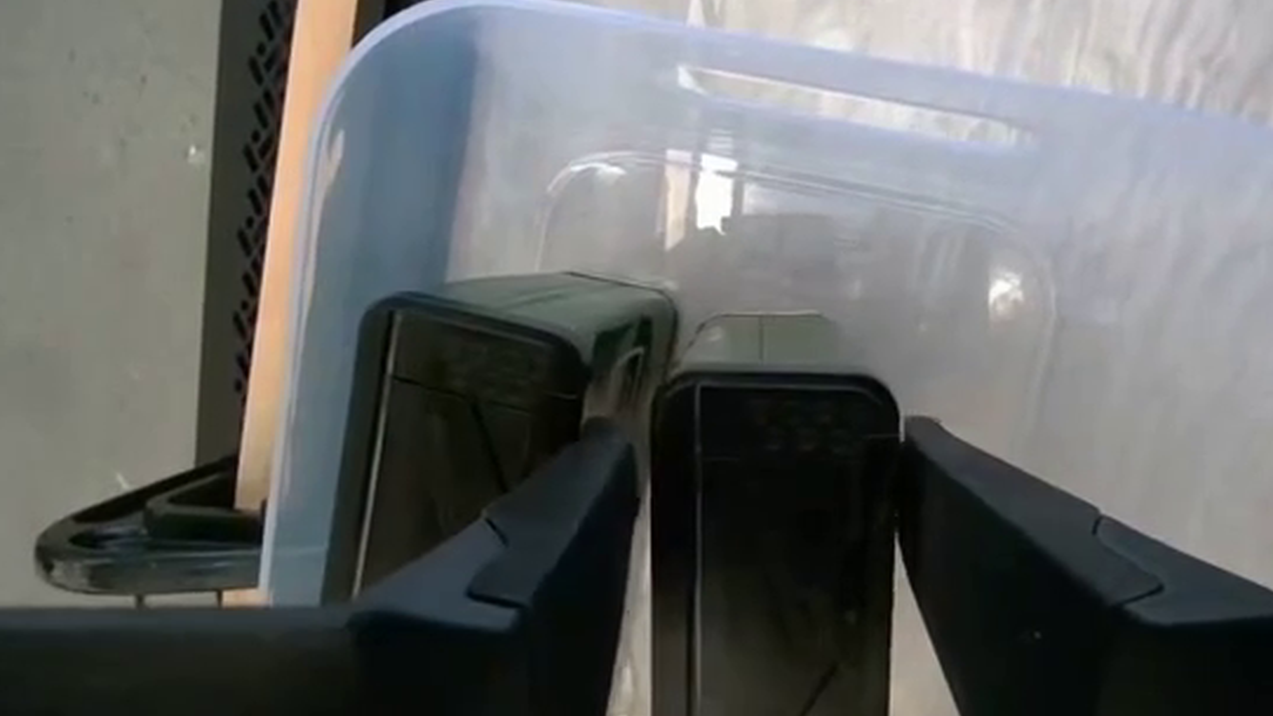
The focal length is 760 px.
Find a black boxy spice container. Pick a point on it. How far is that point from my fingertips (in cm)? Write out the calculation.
Where the fingertips would meet: pixel (760, 461), depth ≈ 11.0 cm
Black boxy spice container: pixel (771, 531), depth ≈ 9.4 cm
Forward = object depth - fingertip depth = 9.4 - 11.0 = -1.6 cm
Right of the fingertips ≈ 0.0 cm
Down from the fingertips ≈ 0.6 cm
Straight-line distance = √(forward² + right² + down²) = √((-1.6)² + 0.0² + 0.6²) = 1.7 cm
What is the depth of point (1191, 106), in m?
0.164
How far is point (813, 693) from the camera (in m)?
0.097
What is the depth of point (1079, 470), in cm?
17.6
